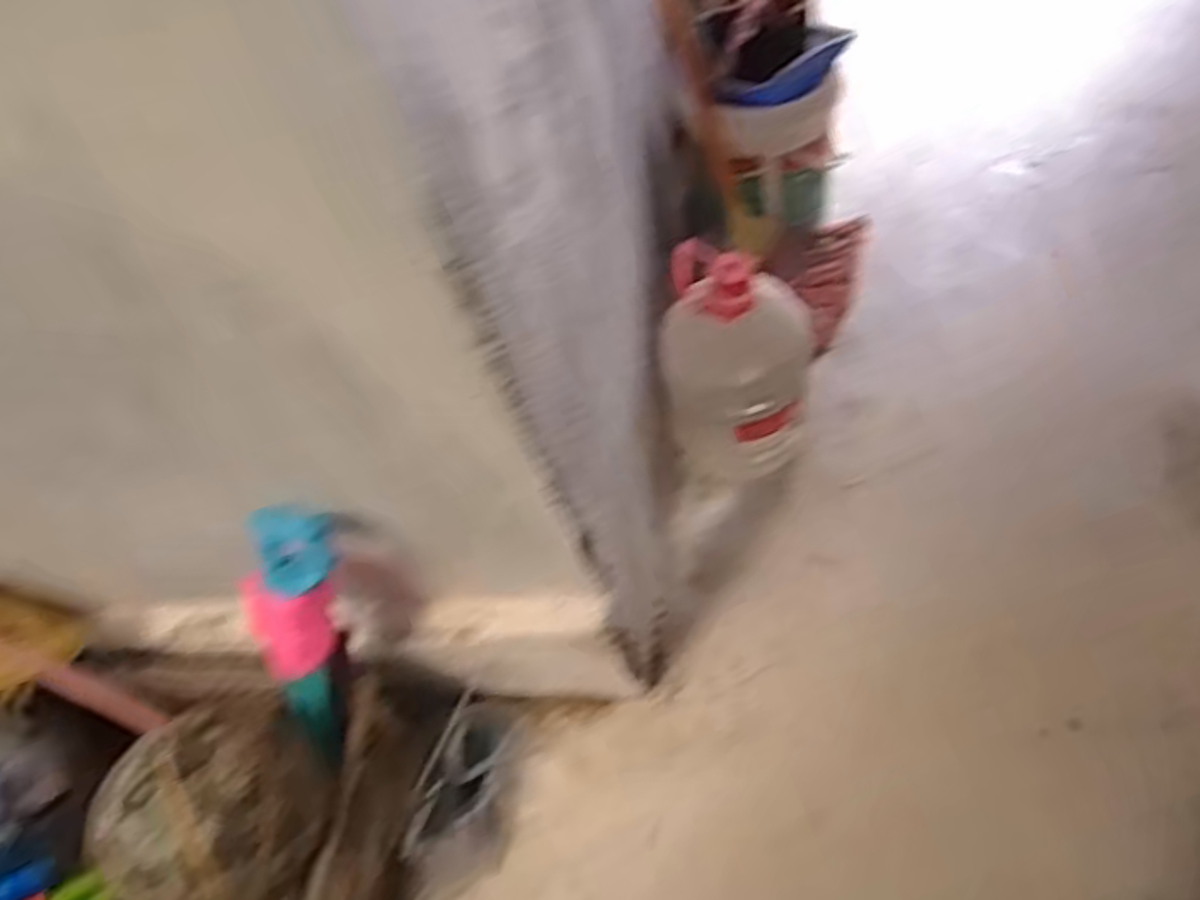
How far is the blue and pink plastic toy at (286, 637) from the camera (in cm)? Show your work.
Edge pixels: (310, 508), (328, 764)
Physical size ≈ 29.1 cm
Size in the image = √((328 − 310)² + (764 − 508)²) = 257 px
Focal length ≈ 980 px
Depth = focal length × physical size ÷ size in the image = 980 × 29.1 ÷ 257 = 111.0 cm
